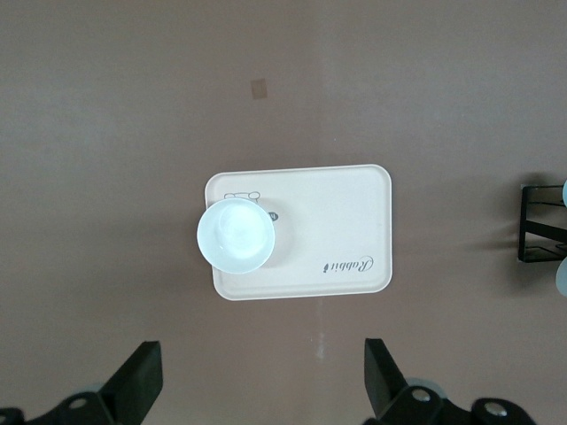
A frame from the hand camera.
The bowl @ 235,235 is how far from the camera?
56.7cm
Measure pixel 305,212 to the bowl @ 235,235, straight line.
12.2cm
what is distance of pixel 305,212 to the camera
57.5cm
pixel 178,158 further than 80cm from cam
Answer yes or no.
no
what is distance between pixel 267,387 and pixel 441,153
51.5cm
